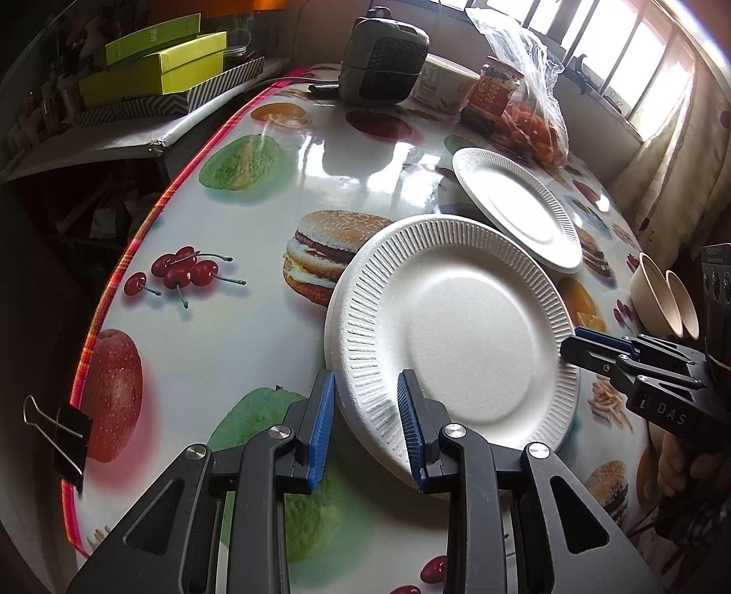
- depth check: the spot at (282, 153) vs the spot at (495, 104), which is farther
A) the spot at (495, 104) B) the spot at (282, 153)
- A)
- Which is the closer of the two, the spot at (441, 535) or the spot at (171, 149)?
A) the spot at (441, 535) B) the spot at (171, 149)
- A)
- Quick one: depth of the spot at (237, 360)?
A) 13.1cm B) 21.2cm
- A)
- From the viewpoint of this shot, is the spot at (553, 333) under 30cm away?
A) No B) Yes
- B)
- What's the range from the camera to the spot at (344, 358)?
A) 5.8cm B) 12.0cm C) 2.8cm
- B)
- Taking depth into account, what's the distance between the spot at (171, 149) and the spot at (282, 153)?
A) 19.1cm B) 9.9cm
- A)
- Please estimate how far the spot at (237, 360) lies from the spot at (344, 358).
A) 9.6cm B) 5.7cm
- B)
